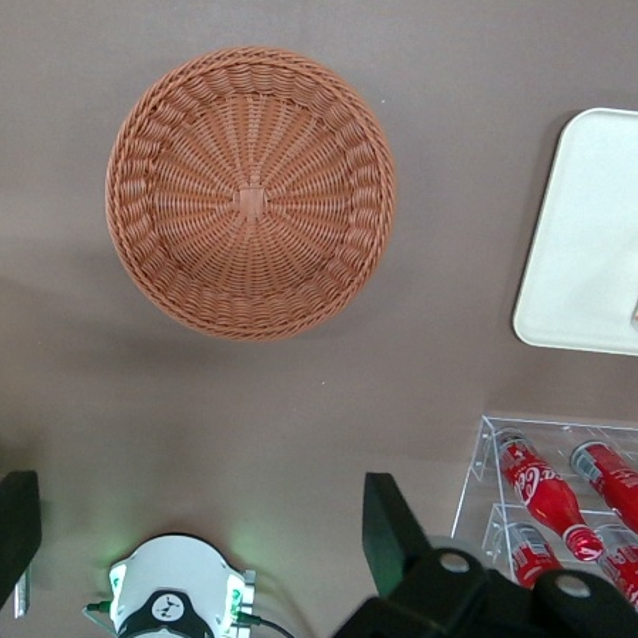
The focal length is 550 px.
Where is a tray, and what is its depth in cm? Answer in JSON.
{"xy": [591, 240], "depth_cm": 61.1}
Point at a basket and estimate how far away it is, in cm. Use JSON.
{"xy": [250, 212], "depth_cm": 60.0}
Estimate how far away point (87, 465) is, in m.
0.722
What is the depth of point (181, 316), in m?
0.592
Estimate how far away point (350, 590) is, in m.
0.777
